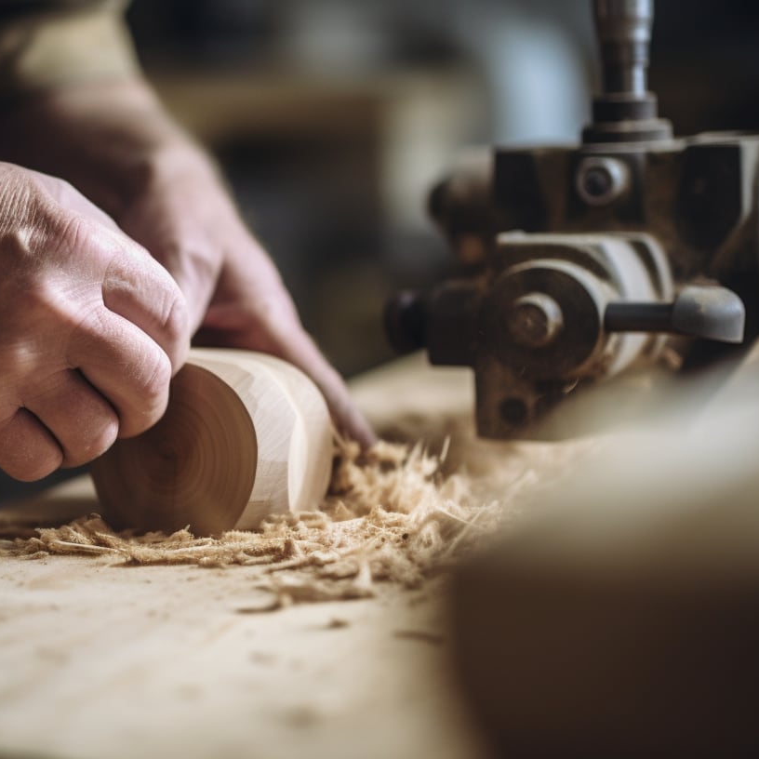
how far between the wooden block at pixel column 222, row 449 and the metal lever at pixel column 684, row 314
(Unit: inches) 7.2in.
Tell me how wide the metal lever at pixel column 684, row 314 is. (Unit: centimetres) 1.8cm.
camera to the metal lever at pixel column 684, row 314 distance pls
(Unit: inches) 27.0in.
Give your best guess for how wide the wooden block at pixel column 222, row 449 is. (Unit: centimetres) 6.9cm.
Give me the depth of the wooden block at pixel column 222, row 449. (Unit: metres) 0.702m.
